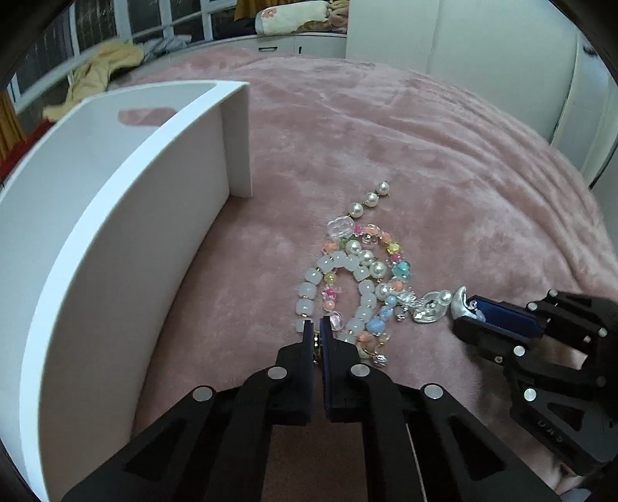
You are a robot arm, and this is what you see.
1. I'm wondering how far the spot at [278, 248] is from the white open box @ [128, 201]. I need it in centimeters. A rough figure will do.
~10 centimeters.
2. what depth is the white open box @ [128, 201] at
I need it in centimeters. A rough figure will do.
~6 centimeters.
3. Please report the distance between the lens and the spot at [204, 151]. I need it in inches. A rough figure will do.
~4 inches.
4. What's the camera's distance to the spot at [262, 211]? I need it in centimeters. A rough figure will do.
~17 centimeters.
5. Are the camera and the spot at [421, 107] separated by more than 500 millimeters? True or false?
False.
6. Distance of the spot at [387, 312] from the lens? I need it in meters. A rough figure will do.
~0.14 meters.
